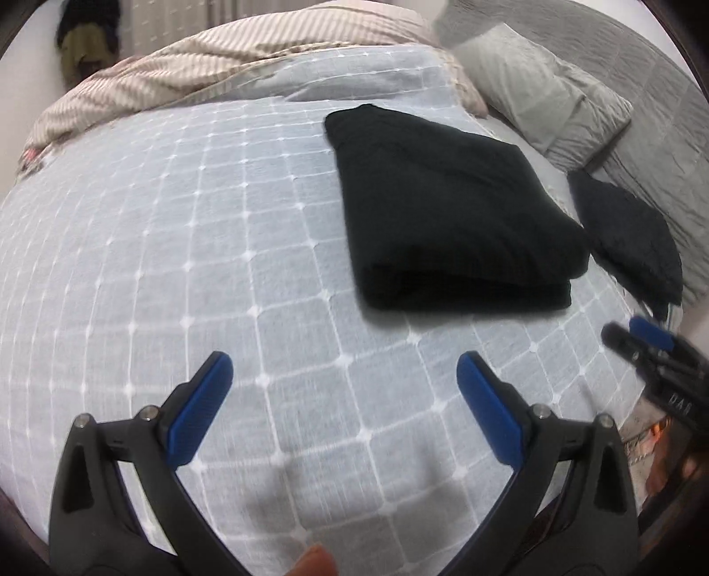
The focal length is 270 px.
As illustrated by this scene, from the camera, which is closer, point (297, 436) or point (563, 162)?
point (297, 436)

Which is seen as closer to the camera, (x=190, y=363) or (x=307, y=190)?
(x=190, y=363)

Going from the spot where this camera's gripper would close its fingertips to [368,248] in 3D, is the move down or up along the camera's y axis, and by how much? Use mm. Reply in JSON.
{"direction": "up", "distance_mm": 64}

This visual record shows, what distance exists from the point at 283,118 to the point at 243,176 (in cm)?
23.4

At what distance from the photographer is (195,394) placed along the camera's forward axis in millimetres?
81

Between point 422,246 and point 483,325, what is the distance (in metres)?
0.14

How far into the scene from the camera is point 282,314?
0.886ft

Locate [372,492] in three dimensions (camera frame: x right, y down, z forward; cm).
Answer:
(2.2, 17.8, 18.1)

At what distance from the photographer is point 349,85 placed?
1.855 ft

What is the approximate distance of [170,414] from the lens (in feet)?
0.22

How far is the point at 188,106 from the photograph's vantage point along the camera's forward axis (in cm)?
53.6

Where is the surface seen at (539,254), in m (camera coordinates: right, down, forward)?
(0.196, -0.029, 0.229)

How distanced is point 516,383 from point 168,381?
362 millimetres

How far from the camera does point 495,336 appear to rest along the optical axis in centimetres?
27.4

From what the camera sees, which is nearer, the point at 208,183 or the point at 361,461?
the point at 361,461

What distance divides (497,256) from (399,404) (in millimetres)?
163

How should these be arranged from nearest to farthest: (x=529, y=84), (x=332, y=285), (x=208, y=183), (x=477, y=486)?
1. (x=477, y=486)
2. (x=332, y=285)
3. (x=208, y=183)
4. (x=529, y=84)

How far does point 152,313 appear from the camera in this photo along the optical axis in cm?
25.1

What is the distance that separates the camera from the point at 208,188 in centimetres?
36.5

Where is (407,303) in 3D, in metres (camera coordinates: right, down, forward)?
(0.061, 0.021, 0.273)

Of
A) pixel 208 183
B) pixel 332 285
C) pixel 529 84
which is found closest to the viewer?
pixel 332 285

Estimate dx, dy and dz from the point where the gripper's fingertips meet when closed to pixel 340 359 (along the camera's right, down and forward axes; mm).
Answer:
(-7, 38, 121)

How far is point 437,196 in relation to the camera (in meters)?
0.25

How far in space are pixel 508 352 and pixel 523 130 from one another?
0.73 metres

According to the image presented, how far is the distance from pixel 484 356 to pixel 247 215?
33.5 cm

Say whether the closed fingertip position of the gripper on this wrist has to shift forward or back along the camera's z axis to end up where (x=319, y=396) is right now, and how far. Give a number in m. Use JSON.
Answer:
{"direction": "forward", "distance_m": 0.099}

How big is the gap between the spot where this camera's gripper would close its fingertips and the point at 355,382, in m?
0.12
